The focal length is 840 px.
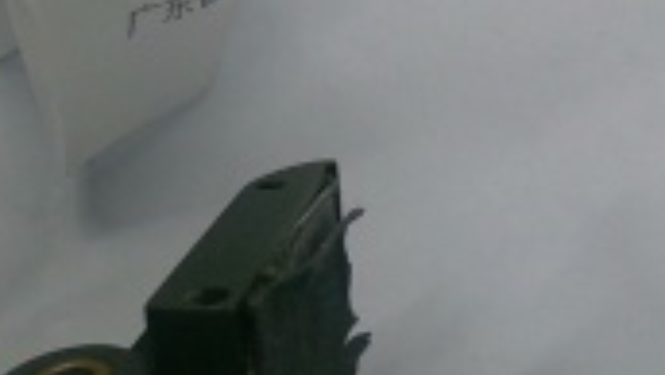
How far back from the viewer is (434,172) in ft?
0.474

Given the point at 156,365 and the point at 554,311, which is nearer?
the point at 156,365

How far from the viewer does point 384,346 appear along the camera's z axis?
0.125 meters

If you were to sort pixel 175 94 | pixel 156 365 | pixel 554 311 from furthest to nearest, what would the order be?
pixel 175 94 > pixel 554 311 > pixel 156 365

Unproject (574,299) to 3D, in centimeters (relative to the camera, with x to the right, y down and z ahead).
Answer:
(3.8, 1.8, 12.9)

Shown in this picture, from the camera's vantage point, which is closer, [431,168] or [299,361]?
[299,361]

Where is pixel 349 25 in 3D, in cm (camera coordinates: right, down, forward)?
(0.4, -3.1, 16.6)

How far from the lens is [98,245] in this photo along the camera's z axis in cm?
13.6

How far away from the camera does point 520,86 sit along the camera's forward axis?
15.7 centimetres

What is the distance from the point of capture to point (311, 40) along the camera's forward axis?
16.2 centimetres

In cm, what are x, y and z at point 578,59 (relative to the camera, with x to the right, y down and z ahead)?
(4.8, -2.5, 16.2)

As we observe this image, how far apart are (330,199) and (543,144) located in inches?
2.46

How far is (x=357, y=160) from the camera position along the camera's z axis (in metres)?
0.146

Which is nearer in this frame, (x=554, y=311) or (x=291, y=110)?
(x=554, y=311)

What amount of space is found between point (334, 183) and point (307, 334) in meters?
0.021

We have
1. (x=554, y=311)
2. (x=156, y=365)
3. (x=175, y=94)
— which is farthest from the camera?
(x=175, y=94)

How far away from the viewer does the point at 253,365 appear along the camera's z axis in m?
0.076

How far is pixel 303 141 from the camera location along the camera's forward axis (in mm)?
148

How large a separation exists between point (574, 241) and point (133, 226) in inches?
2.75

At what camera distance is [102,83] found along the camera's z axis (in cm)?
13.1

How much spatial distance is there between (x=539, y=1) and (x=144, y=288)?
0.315ft
